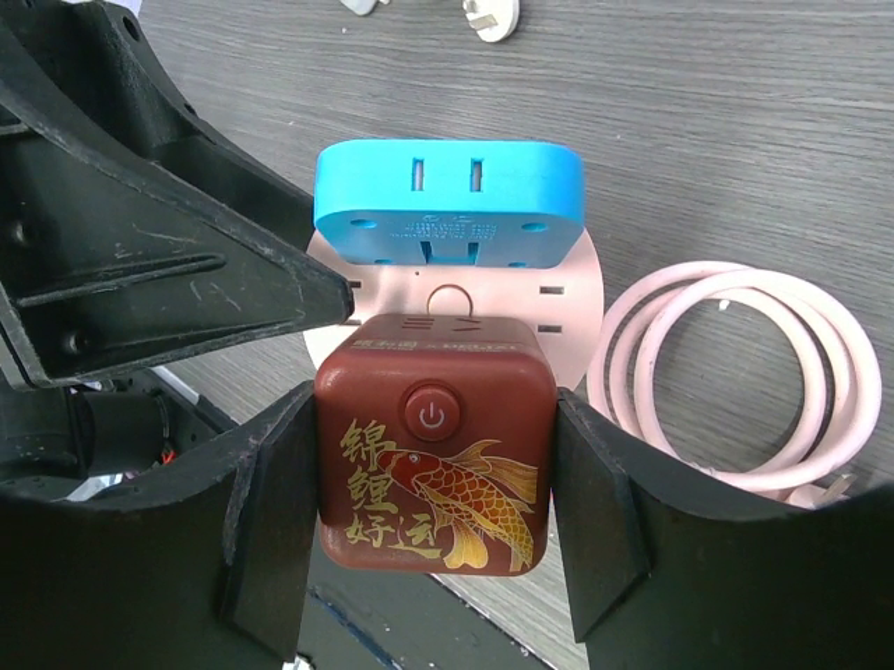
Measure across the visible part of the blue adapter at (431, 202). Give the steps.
True size: about 6.1 cm
Endpoints: (314, 200), (584, 206)
Size in the image = sqrt((584 - 314)^2 + (206 - 200)^2) = 270 px
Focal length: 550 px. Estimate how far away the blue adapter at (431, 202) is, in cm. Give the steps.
Depth = focal length * true size / size in the image = 550 * 6.1 / 270 = 12.4 cm
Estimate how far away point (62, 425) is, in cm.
34.0
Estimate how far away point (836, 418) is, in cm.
20.4
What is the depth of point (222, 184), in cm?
19.3
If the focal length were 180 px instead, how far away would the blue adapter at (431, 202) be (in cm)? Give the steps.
Depth = focal length * true size / size in the image = 180 * 6.1 / 270 = 4.1 cm
